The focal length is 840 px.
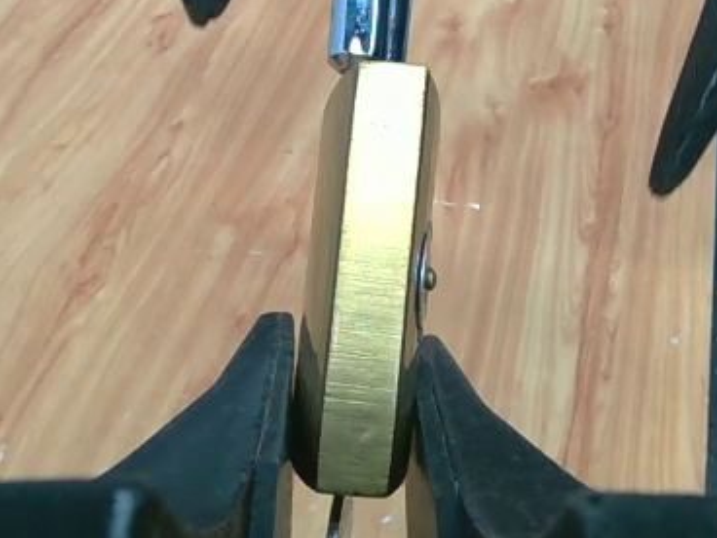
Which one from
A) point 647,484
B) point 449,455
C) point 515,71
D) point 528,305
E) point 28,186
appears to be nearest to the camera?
point 449,455

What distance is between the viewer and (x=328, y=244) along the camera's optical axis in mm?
99

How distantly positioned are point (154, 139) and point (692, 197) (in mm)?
365

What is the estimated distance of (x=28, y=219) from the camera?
1.809ft

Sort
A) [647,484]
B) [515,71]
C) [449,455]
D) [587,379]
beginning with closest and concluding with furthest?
[449,455], [647,484], [587,379], [515,71]

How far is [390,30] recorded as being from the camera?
105mm

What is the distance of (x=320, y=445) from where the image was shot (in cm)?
9.3

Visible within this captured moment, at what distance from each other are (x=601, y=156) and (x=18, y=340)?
1.258 feet

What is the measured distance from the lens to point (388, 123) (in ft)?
0.322

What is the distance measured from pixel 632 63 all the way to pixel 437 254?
237 mm

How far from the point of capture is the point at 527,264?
0.503 meters

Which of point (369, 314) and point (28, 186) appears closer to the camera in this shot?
point (369, 314)

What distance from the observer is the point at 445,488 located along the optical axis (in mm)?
83

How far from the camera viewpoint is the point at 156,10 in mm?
697

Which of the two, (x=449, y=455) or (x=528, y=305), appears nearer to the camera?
(x=449, y=455)

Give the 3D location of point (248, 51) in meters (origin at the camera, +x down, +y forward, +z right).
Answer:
(-0.170, 0.652, -0.086)

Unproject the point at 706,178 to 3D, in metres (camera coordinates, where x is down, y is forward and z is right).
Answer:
(-0.059, 0.541, 0.226)

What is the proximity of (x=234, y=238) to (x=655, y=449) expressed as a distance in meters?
0.274

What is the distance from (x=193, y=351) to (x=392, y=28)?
15.44 inches

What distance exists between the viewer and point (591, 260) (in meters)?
0.503

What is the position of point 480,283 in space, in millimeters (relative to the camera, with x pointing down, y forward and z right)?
(8, 497, 72)

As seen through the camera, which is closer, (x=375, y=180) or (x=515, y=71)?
(x=375, y=180)

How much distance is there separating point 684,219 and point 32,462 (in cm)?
40.2
